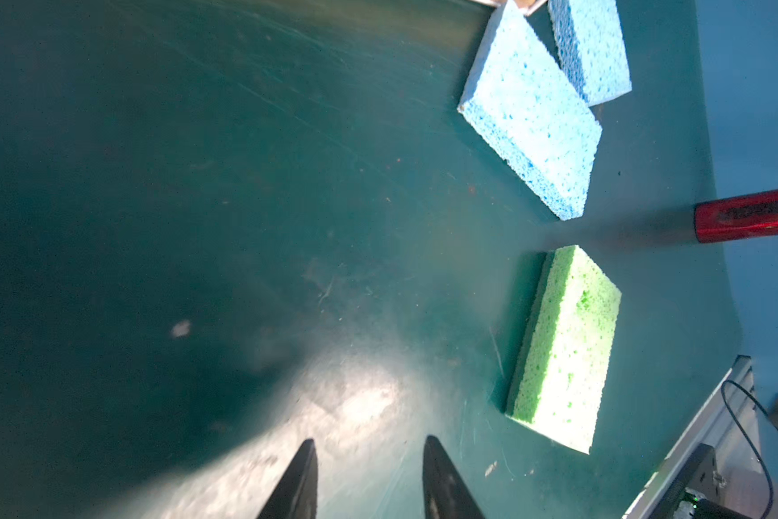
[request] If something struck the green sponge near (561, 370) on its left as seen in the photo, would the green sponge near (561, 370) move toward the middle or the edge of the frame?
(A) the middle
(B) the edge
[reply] (B)
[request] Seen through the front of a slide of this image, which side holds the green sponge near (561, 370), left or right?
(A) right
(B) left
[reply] (A)
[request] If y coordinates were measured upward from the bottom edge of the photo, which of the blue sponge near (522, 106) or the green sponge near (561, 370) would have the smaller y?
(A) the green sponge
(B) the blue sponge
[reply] (A)
